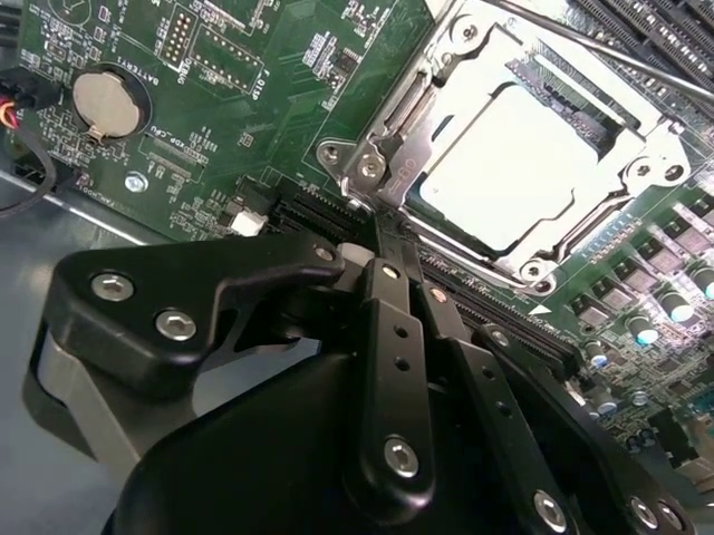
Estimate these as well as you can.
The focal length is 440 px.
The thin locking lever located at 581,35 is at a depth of 118mm.
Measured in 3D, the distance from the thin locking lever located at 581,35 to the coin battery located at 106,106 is 138mm.
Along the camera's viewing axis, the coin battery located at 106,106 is 133mm out.
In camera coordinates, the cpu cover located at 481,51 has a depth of 118mm.
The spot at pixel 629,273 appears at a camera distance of 156mm.
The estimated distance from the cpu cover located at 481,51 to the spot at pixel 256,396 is 104mm.
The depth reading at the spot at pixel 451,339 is 102mm.
